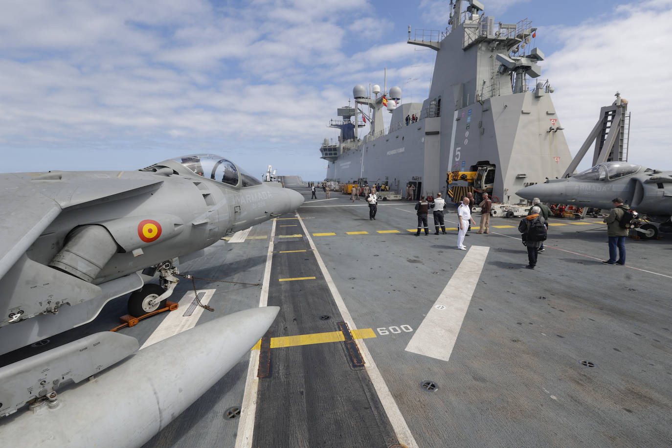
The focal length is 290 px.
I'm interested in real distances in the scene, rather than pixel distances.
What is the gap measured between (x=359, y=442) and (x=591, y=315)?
5068 mm

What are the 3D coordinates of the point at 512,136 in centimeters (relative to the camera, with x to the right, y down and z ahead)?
(1207, -596, 1986)

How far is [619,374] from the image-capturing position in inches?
145

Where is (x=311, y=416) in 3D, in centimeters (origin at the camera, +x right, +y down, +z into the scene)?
(-26, 205, 310)

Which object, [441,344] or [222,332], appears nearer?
[222,332]

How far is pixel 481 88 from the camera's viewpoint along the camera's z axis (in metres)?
22.4

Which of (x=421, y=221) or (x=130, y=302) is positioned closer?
(x=130, y=302)

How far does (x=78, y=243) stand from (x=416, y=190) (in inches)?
1156

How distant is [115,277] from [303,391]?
3534 mm

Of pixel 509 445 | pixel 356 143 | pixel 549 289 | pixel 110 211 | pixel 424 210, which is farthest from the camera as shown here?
pixel 356 143

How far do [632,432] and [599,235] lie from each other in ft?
41.6

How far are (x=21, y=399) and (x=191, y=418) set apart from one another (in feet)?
4.70

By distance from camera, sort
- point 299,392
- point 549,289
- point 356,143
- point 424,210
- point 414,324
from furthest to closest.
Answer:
point 356,143, point 424,210, point 549,289, point 414,324, point 299,392

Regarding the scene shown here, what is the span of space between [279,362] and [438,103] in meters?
28.6

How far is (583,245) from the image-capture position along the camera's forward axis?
34.8ft

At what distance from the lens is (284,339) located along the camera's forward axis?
181 inches

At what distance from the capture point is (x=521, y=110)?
778 inches

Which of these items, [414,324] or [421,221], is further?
[421,221]

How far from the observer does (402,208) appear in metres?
24.0

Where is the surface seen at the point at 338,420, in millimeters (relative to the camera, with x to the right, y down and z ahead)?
(28, 2054, 3043)

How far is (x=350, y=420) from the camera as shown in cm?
304

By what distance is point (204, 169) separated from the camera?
6.14 meters

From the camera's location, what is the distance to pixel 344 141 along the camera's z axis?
204 ft
